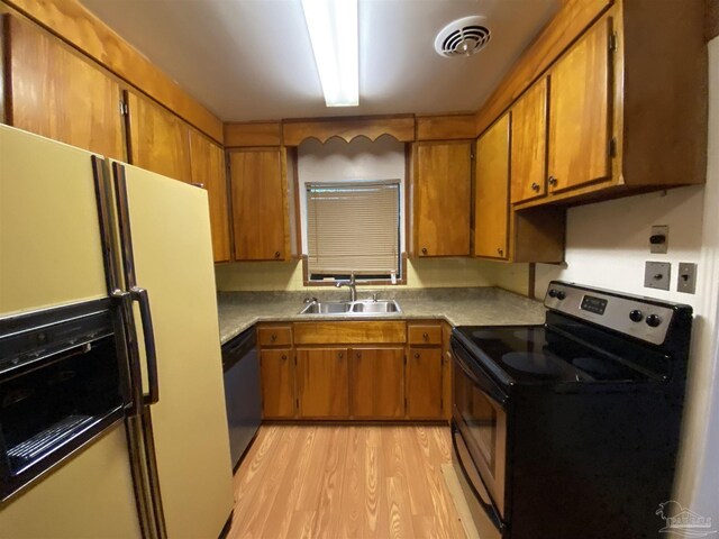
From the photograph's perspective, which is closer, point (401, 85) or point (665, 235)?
point (665, 235)

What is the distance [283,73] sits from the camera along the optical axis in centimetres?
164

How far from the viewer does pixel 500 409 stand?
3.34 feet

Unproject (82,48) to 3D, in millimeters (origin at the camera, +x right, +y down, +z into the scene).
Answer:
(-1103, -879, 1134)

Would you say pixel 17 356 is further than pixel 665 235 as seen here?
No

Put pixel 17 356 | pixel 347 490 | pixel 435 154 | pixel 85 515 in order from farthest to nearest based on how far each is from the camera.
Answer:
pixel 435 154 → pixel 347 490 → pixel 85 515 → pixel 17 356

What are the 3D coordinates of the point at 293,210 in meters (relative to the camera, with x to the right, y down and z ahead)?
(-0.58, -0.52, 2.53)

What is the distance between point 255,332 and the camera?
6.88ft

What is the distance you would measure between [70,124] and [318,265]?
72.1 inches

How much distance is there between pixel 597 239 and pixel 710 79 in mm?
696

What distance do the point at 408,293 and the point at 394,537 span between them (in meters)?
1.66

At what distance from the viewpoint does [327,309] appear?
260 centimetres

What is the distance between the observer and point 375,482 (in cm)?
167

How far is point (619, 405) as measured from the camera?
969 mm

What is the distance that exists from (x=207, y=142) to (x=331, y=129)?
913 millimetres

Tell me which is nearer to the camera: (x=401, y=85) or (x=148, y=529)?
(x=148, y=529)

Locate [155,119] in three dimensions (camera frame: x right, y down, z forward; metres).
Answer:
(-1.10, -0.81, 1.53)

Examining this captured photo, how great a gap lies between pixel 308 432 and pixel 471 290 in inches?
70.1

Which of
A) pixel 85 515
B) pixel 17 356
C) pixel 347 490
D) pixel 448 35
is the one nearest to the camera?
pixel 17 356

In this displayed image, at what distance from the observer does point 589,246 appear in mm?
1482

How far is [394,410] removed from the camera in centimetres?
213

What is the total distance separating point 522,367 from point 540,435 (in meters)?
0.23

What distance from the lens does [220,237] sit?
2.18 m
